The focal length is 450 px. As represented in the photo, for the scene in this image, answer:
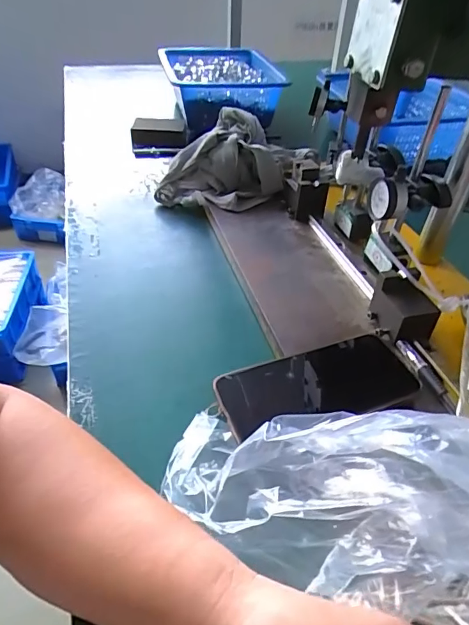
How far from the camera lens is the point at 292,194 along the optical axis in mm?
596

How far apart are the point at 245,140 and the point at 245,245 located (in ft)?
0.61

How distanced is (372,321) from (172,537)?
0.963 ft

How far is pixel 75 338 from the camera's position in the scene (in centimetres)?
45.6

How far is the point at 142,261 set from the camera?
563 millimetres

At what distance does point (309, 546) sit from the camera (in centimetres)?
29.9

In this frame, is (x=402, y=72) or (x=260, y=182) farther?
(x=260, y=182)

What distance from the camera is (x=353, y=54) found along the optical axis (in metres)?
0.40

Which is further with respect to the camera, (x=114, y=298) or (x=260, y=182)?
(x=260, y=182)

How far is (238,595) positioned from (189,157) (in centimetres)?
56.4

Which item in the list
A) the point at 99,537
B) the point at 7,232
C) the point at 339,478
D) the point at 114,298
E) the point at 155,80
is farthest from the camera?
the point at 7,232

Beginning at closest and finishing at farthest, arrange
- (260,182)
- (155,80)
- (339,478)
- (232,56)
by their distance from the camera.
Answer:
(339,478)
(260,182)
(232,56)
(155,80)

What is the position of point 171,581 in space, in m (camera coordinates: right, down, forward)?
(-0.030, 0.128, 0.217)

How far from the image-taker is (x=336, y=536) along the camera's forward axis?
298 millimetres

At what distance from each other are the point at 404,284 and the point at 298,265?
0.457 feet

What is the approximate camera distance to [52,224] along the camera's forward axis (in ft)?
6.81

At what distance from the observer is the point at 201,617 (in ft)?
0.68

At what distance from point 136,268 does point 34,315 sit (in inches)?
35.12

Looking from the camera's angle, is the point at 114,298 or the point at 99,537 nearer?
the point at 99,537

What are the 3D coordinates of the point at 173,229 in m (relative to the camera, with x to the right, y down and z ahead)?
(-0.085, -0.117, 0.636)

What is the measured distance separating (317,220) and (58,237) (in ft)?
5.78

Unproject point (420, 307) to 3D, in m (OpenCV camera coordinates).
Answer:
(0.170, -0.005, 0.415)

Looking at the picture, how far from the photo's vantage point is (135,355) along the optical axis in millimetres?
445
